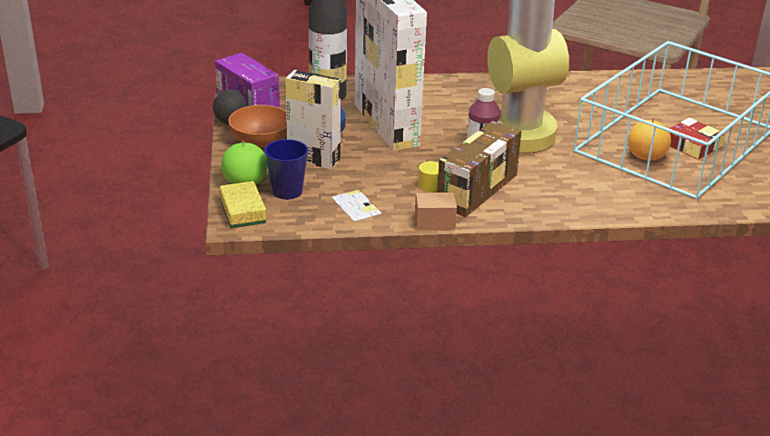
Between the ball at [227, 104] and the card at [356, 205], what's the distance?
around 0.37 m

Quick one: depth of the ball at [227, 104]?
around 2.09 m

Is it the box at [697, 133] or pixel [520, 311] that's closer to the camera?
the box at [697, 133]

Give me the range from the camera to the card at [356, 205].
around 1.90 m

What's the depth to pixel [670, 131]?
around 1.92 m

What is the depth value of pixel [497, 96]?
around 2.26 m

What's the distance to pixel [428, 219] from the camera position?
around 1.83 m

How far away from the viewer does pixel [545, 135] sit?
around 2.06 m

